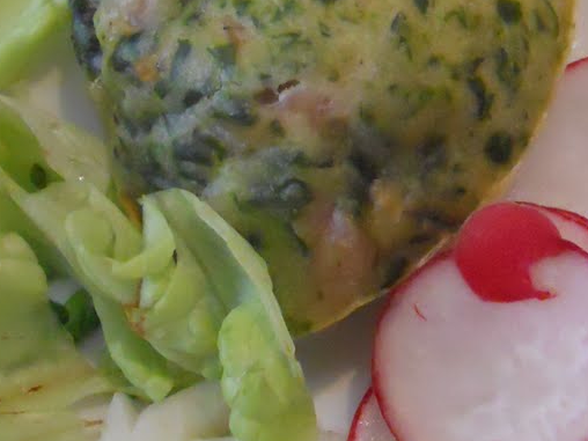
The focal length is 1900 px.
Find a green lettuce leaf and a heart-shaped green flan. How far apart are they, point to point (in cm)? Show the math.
Green lettuce leaf: at (177, 300), depth ≈ 22.8 cm
Heart-shaped green flan: at (318, 59), depth ≈ 22.8 cm
Offset across the image ≈ 3.4 cm
Depth offset = 22.8 - 22.8 = 0.0 cm
Distance = √(offset across the image² + depth offset²) = √(3.4² + 0.0²) = 3.4 cm
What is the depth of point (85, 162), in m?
0.251
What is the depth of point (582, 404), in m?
0.225
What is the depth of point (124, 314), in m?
0.235
